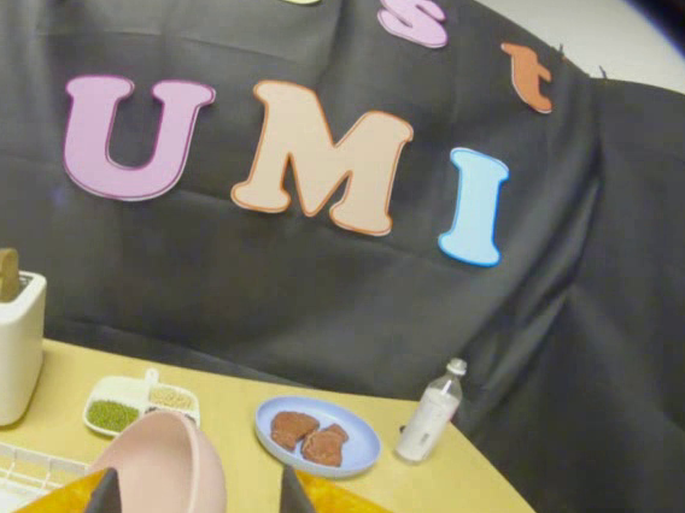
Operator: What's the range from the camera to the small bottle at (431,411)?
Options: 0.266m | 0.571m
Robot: 0.571m
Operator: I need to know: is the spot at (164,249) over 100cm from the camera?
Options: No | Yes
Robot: No
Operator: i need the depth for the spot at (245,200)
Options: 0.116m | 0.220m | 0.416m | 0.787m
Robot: 0.787m
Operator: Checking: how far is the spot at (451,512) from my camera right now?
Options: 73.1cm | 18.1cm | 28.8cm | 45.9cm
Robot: 45.9cm
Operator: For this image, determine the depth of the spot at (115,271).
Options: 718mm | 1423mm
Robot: 718mm
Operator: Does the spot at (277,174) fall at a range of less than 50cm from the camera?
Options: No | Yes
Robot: No
